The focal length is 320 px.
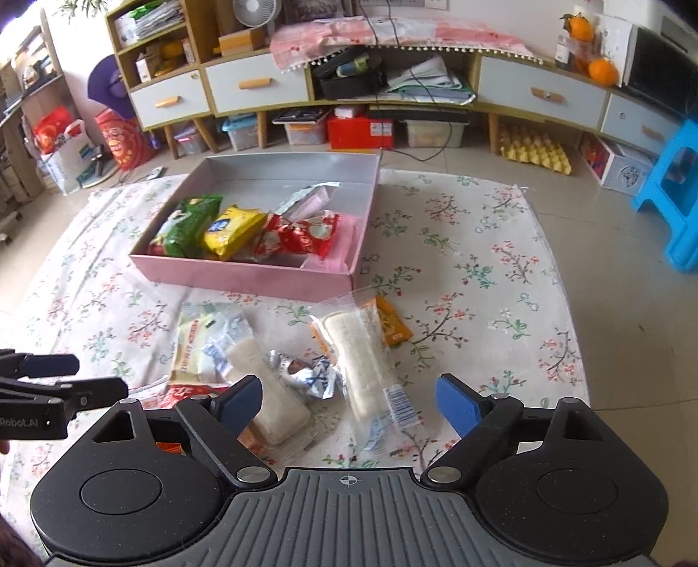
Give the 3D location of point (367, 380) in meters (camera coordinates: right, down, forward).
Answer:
(0.012, 0.054, 0.220)

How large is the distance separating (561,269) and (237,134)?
1.18 m

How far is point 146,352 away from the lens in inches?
10.56

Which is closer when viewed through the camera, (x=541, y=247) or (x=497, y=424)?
(x=497, y=424)

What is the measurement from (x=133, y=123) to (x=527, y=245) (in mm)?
1578

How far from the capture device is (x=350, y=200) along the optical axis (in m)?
0.38

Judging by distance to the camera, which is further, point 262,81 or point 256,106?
point 256,106

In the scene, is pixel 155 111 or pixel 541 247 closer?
pixel 541 247

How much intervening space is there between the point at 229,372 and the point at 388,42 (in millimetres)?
964

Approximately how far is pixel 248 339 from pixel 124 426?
17.7 cm

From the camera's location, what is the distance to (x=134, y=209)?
0.41 m

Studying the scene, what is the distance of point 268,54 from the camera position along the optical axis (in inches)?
30.89

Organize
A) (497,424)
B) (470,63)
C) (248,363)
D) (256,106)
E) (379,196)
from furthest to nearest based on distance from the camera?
(256,106) > (470,63) > (379,196) > (248,363) > (497,424)

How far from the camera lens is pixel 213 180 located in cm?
41.5

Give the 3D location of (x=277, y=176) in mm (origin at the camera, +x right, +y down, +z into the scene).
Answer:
(-97, -167, 406)

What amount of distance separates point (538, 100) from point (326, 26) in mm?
706

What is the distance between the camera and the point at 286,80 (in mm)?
864

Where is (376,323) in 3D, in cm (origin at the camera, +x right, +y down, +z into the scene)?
(1.9, 1.7, 24.1)

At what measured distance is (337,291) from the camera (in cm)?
27.2

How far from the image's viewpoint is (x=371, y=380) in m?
0.22

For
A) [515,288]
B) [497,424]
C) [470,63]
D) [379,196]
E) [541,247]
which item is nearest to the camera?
[497,424]

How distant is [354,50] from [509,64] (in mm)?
468

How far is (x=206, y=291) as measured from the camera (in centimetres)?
31.0
